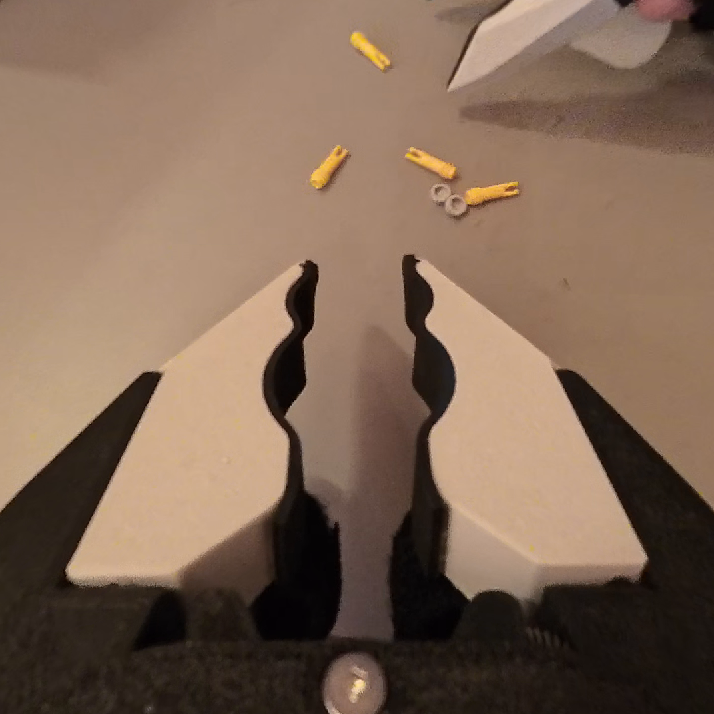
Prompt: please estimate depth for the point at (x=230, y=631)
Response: 60 mm

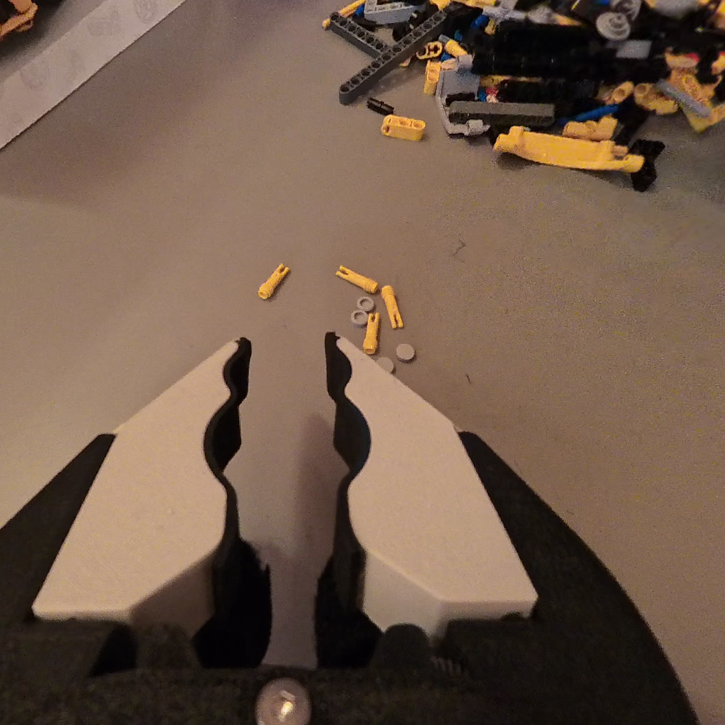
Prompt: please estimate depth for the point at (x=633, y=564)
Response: 183 mm

